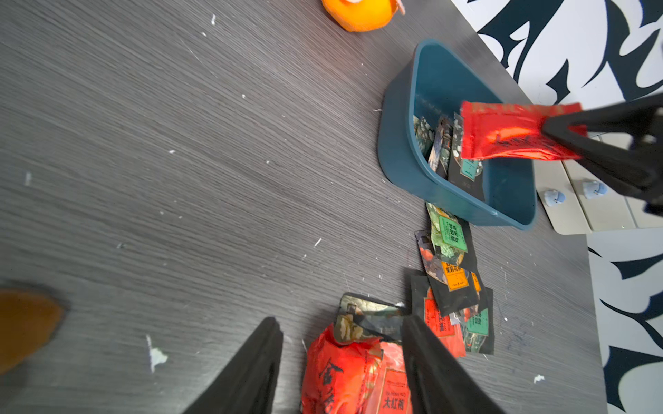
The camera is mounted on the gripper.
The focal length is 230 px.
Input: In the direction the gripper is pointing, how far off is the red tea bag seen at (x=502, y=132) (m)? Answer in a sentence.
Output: The axial distance from the jaws to the red tea bag seen at (x=502, y=132) is 0.151 m.
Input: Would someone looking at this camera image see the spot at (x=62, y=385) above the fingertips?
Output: No.
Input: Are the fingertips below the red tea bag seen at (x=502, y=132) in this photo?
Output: Yes.
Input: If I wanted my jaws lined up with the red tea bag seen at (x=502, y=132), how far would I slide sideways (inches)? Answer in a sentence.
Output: In the left-right direction, the red tea bag seen at (x=502, y=132) is displaced from the claw by 6.0 in right.
